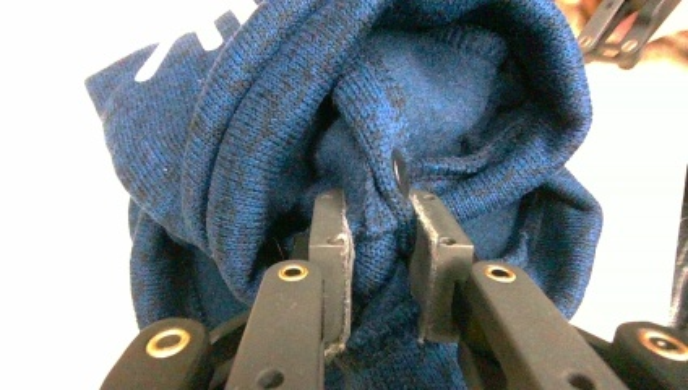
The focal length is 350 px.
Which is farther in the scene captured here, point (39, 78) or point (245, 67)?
point (39, 78)

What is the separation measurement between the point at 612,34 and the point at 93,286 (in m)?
0.315

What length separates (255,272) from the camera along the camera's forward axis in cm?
9.5

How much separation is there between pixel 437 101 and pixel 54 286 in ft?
0.616

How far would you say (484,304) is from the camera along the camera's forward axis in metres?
0.063

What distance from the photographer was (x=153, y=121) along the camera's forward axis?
0.348ft

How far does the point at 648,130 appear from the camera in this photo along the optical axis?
0.253 meters

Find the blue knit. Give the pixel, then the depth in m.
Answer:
[455,122], 0.105 m

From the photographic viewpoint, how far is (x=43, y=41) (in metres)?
0.207

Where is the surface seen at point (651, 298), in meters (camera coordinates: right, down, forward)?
(0.189, 0.064, 0.213)

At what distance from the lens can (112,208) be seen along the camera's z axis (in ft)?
0.590

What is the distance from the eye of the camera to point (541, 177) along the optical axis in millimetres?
101

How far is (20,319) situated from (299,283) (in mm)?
169

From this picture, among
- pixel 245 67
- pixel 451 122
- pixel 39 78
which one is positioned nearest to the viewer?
pixel 245 67

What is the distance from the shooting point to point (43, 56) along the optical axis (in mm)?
203

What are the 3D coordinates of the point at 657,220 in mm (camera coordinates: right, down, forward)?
(211, 17, 233)

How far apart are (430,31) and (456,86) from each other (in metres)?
0.018

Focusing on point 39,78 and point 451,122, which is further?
point 39,78
